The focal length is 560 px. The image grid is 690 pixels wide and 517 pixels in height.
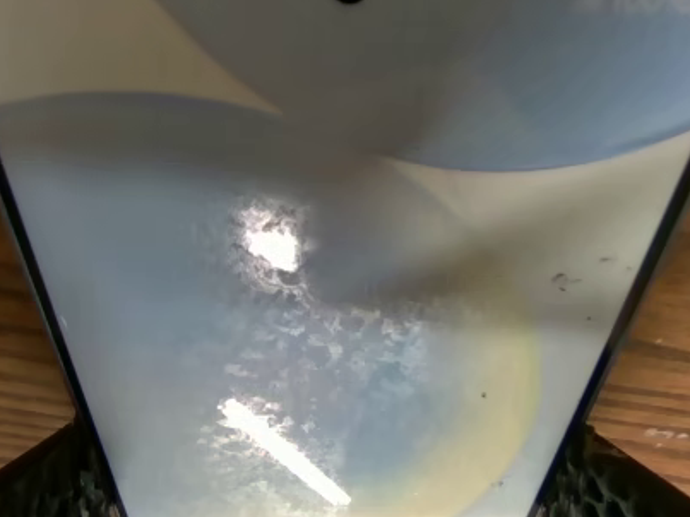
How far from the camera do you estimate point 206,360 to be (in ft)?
0.249

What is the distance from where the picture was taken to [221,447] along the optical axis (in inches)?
3.36

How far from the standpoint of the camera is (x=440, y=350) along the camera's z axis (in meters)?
0.075

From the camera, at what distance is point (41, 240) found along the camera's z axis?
66mm

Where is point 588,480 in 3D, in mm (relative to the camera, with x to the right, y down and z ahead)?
(36, 33, 83)

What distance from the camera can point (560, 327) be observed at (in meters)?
0.074

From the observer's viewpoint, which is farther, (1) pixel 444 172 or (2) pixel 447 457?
(2) pixel 447 457

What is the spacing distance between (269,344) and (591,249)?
4.2 centimetres

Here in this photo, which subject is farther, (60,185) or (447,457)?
(447,457)

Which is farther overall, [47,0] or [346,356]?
[346,356]

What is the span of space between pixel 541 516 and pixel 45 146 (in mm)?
95

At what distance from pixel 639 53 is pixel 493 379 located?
4.4 centimetres

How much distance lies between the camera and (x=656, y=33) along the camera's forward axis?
5.4 centimetres

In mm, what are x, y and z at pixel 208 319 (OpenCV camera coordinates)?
(-18, 8, 72)

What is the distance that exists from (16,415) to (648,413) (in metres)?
0.109

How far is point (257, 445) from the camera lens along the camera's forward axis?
85mm

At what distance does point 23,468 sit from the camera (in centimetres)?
7.2

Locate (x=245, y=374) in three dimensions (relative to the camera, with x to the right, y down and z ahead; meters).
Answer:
(-0.014, 0.016, 0.077)

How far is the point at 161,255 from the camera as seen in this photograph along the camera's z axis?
6.7 centimetres
